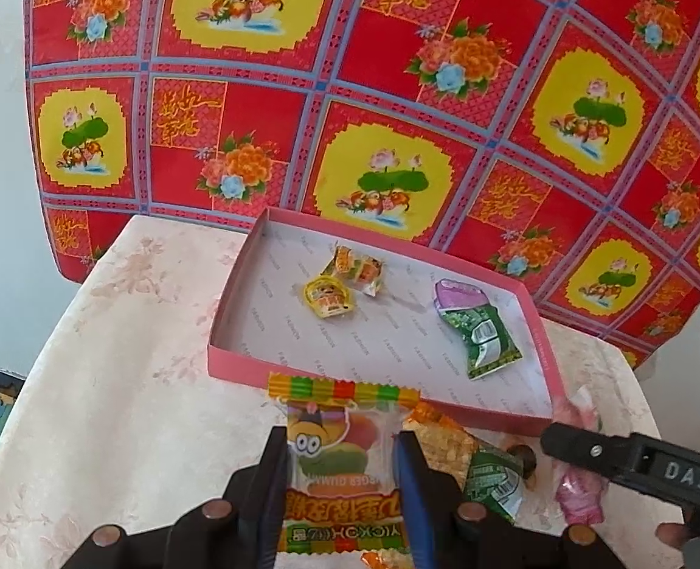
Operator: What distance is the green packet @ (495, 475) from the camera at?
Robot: That's 19.3 cm.
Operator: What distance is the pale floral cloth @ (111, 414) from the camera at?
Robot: That's 18.1 cm.
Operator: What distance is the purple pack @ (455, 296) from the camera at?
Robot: That's 33.9 cm.
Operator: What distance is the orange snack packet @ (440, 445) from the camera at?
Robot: That's 19.3 cm.
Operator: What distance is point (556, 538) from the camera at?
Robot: That's 6.0 cm.
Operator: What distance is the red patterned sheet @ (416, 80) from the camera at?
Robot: That's 25.7 cm.
